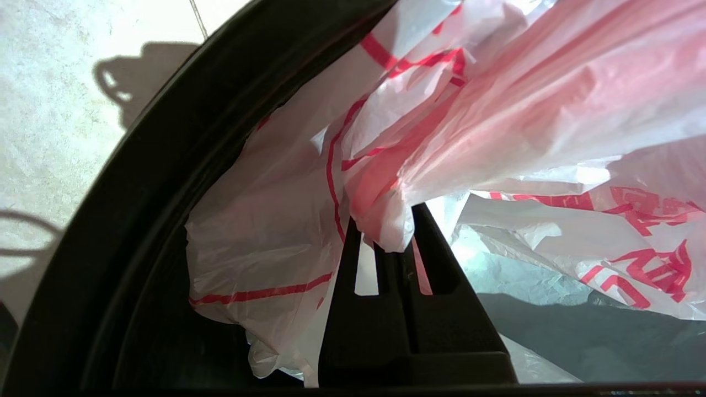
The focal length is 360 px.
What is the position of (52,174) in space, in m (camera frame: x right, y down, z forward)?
(-0.224, -0.021, 0.266)

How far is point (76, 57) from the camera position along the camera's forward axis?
0.834 feet

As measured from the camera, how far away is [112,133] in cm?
27.6

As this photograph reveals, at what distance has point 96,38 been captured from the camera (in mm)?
256

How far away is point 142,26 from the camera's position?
26.5 cm

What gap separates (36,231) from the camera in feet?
0.886

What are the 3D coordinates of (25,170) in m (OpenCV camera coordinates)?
(-0.238, -0.024, 0.259)

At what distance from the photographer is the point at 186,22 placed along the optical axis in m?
0.277

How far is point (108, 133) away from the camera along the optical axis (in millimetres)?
275

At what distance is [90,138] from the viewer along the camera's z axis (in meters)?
0.270

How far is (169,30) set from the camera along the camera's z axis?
0.897 ft

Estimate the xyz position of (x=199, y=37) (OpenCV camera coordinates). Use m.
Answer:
(-0.122, -0.132, 0.285)
